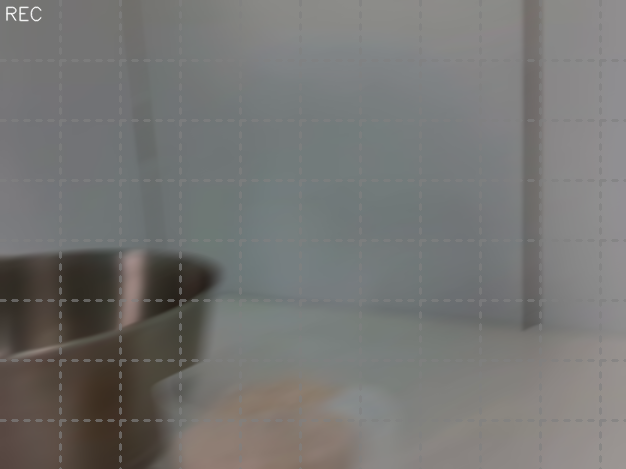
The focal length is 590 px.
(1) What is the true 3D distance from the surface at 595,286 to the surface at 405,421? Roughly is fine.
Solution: 21 centimetres
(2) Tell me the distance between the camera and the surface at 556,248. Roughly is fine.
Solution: 47 centimetres
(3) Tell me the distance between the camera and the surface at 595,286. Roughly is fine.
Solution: 46 centimetres
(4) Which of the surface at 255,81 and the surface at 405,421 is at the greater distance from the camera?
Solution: the surface at 255,81
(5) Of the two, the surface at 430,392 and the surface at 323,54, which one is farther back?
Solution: the surface at 323,54
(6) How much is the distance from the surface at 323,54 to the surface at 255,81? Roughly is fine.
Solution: 7 centimetres
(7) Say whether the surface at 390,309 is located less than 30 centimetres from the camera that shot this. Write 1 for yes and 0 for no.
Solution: 0
